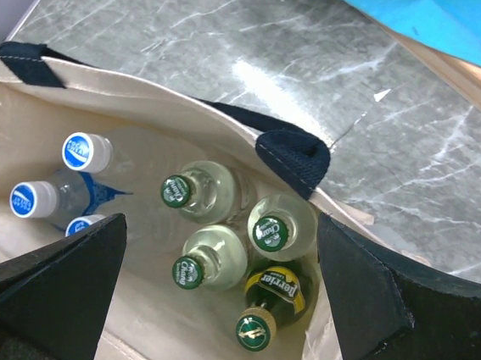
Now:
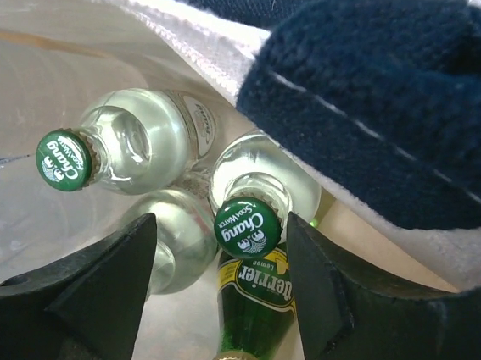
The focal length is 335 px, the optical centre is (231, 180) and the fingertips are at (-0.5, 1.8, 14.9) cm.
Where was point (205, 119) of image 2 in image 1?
[247, 185]
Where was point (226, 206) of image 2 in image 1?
[259, 221]
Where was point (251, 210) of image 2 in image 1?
[273, 222]
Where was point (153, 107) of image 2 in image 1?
[220, 171]
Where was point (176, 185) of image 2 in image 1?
[223, 224]
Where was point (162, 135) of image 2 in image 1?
[223, 188]
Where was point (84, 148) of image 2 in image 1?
[188, 185]
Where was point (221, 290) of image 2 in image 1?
[249, 289]
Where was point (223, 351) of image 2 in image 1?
[250, 309]
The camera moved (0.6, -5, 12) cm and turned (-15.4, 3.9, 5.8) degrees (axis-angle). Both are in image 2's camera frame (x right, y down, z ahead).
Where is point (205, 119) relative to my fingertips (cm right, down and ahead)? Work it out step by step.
Match in image 1: (247, 185)
Lens distortion: small
With the camera's turn undone = (247, 185) rotated by (15.4, -3.9, -5.8) degrees = (220, 93)
Shift in y = 93 - 119 = -26 px
Pixels from centre = 93 - 180 = -87 px
Depth = (focal length × move down - pixels from centre × move ahead) / shift = (335 × (-5) - (-87) × 12) / (-26) = (-1675 - (-1044)) / (-26) = -631 / (-26) = 24.3 cm
Right of the camera = (x - centre x) × depth / focal length = (205 - 231) × 24.3 / 335 = -1.9 cm
Down from the camera = (y - centre y) × depth / focal length = (119 - 180) × 24.3 / 335 = -4.4 cm
Offset = (right, down, depth) - fingertips = (-1.9, -4.4, 24.3) - (-0.5, 1.8, 14.9) = (-1.4, -6.2, 9.4) cm
Would the fingertips close on that exact spot? no
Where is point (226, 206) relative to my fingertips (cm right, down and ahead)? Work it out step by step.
Match in image 1: (259, 221)
Lens distortion: small
With the camera's turn undone = (259, 221) rotated by (15.4, -3.9, -5.8) degrees = (236, 129)
Shift in y = 129 - 206 = -77 px
Pixels from centre = 129 - 180 = -51 px
Depth = (focal length × move down - pixels from centre × move ahead) / shift = (335 × (-5) - (-51) × 12) / (-77) = (-1675 - (-612)) / (-77) = -1063 / (-77) = 13.8 cm
Right of the camera = (x - centre x) × depth / focal length = (226 - 231) × 13.8 / 335 = -0.2 cm
Down from the camera = (y - centre y) × depth / focal length = (206 - 180) × 13.8 / 335 = 1.1 cm
Offset = (right, down, depth) - fingertips = (-0.2, 1.1, 13.8) - (-0.5, 1.8, 14.9) = (0.3, -0.7, -1.1) cm
Would the fingertips close on that exact spot? maybe
